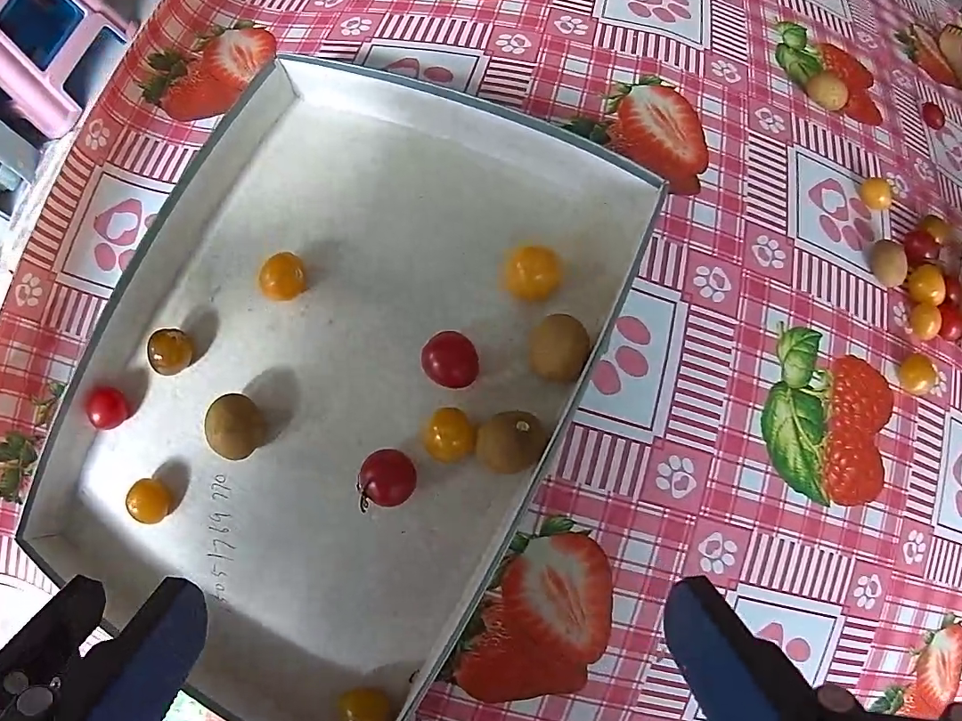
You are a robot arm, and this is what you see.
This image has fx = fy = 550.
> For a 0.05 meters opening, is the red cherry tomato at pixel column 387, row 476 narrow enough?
yes
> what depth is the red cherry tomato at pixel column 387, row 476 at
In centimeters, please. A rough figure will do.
Estimated at 21 centimeters.
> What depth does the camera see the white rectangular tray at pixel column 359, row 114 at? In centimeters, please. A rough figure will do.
About 26 centimeters from the camera.
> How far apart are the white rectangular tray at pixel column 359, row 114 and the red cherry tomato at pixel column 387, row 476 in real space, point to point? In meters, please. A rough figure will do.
My estimate is 0.19 meters.
